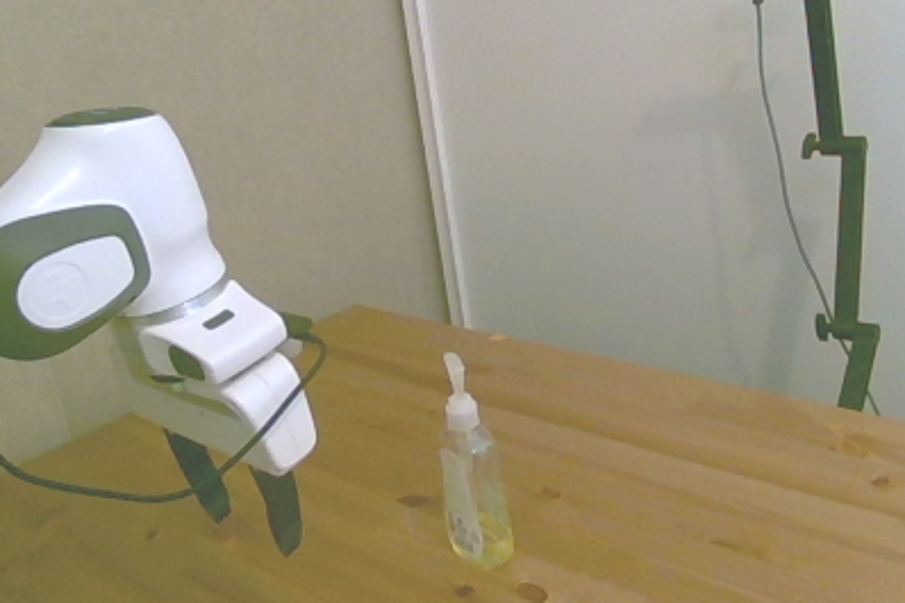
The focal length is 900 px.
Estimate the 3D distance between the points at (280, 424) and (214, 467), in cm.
16.4
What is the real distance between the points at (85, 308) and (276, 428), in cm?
14.6
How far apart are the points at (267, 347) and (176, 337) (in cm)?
5.9
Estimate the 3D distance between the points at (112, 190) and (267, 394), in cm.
16.5
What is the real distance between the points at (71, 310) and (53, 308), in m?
0.011
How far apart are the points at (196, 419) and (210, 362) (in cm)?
10.2
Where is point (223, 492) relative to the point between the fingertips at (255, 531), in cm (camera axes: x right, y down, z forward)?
-3.2, -2.4, 2.2
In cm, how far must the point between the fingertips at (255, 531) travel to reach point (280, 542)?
5.3
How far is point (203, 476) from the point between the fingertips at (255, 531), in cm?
6.0
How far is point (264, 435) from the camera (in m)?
0.594
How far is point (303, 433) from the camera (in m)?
0.616
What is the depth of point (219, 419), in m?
0.632
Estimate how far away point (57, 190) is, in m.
0.541
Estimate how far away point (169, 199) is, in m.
0.588
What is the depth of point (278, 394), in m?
0.602
